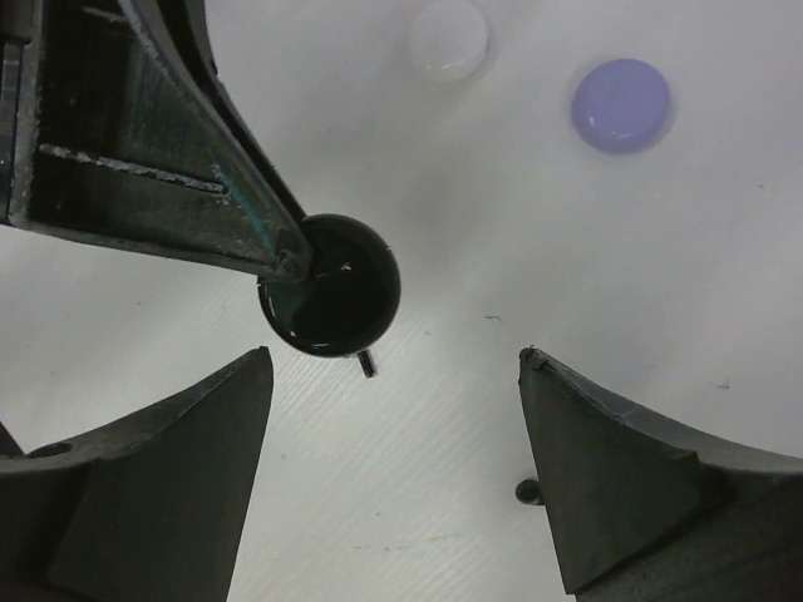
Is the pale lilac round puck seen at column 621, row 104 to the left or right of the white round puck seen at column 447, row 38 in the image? Right
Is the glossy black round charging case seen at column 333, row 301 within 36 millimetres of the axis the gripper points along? Yes
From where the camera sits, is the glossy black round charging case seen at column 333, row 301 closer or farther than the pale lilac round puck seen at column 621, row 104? Closer
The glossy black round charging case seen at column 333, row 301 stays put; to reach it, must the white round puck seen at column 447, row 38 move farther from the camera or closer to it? Closer
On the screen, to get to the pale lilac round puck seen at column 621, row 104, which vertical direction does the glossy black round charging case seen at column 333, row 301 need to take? Up
